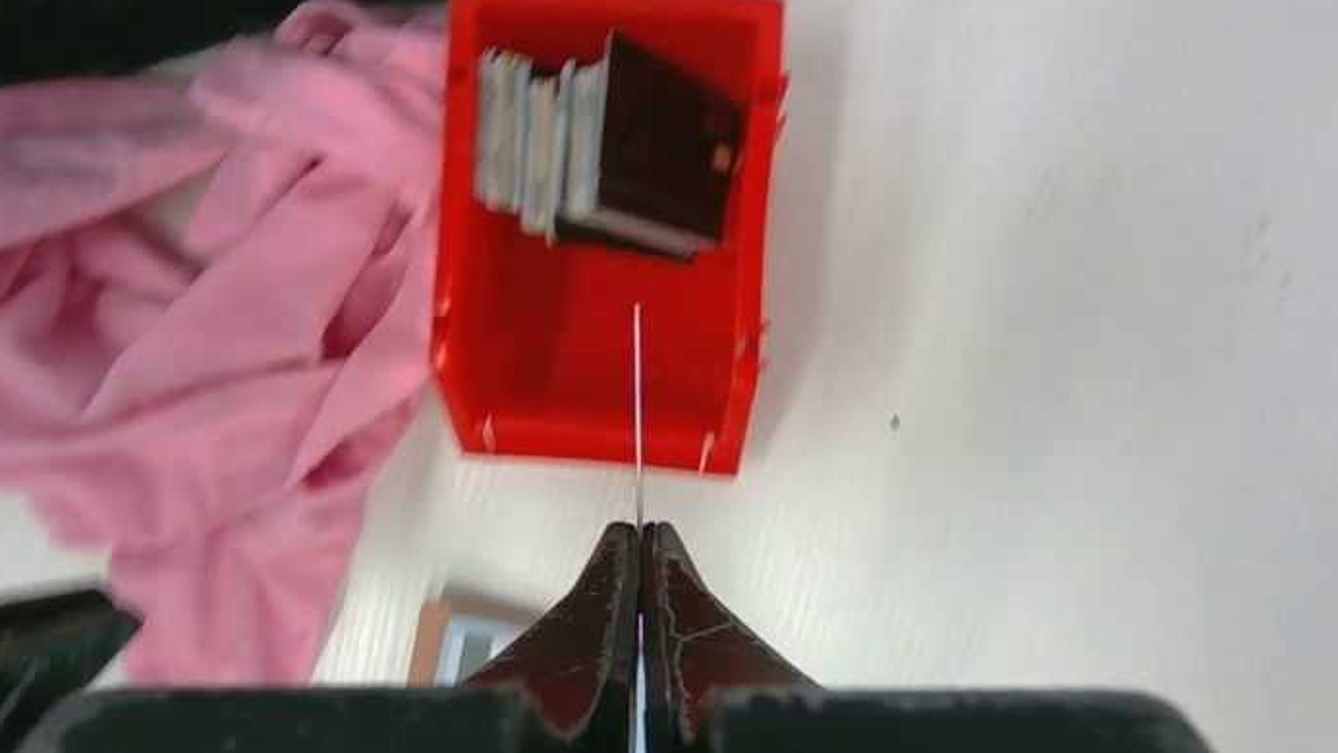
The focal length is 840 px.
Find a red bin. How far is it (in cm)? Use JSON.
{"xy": [607, 362], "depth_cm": 37.7}
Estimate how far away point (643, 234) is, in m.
0.336
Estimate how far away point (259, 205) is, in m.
0.338
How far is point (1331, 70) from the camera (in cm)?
35.6
